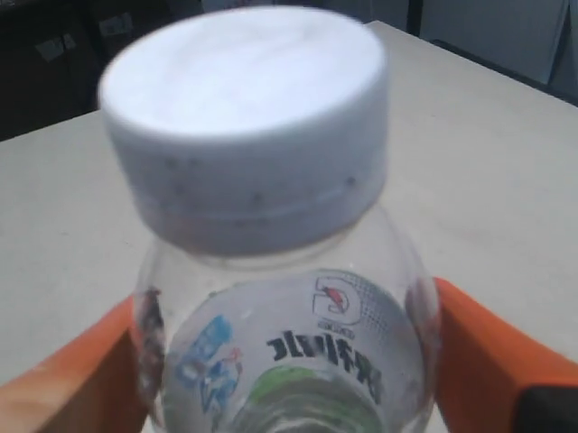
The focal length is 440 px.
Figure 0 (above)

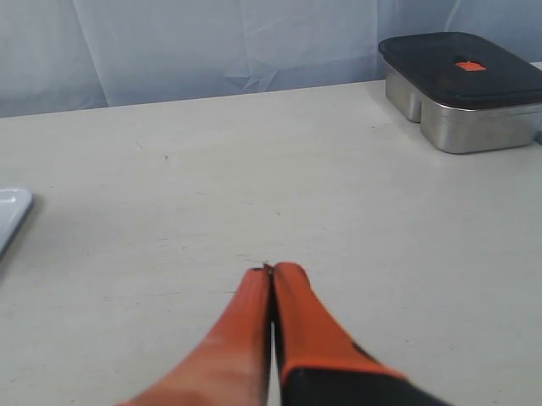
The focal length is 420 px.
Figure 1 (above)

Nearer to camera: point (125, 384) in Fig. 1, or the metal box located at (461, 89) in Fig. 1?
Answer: Point (125, 384) in Fig. 1.
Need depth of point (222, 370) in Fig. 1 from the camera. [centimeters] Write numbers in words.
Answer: Seven centimetres.
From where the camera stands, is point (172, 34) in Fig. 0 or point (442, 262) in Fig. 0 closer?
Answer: Point (172, 34) in Fig. 0.
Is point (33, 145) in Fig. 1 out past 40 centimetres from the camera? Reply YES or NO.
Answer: YES.
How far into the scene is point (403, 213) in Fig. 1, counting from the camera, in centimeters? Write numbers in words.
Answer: Forty-one centimetres.
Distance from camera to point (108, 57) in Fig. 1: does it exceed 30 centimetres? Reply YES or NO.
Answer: YES.
